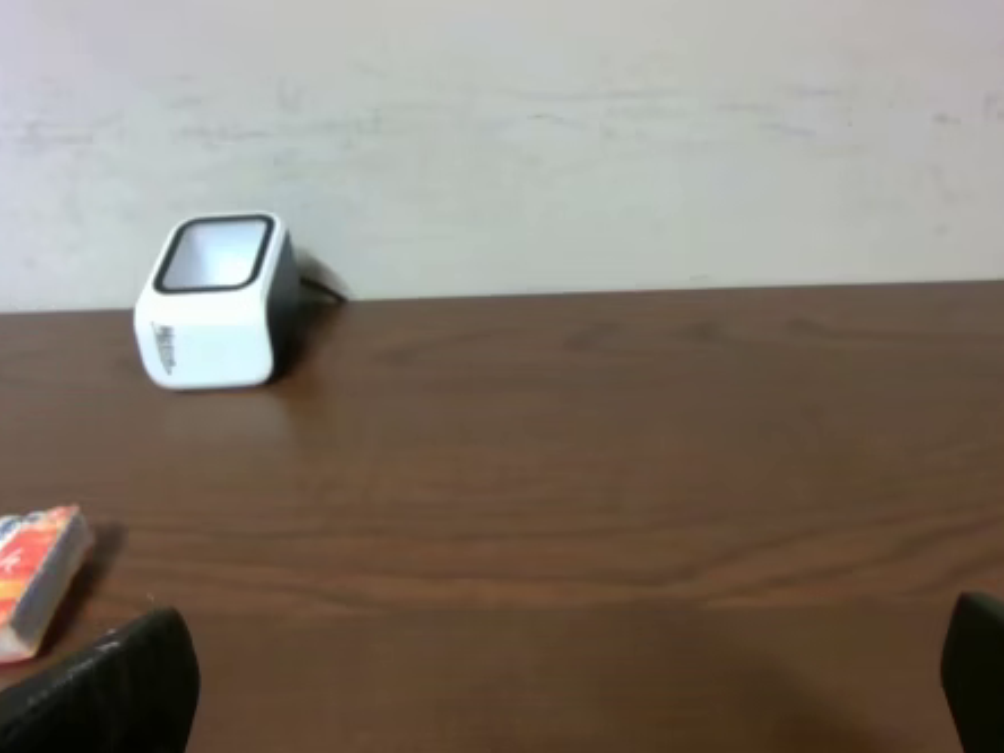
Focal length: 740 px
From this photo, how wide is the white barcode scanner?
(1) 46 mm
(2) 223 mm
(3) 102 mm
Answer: (3) 102 mm
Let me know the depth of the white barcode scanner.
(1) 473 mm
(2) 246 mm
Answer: (1) 473 mm
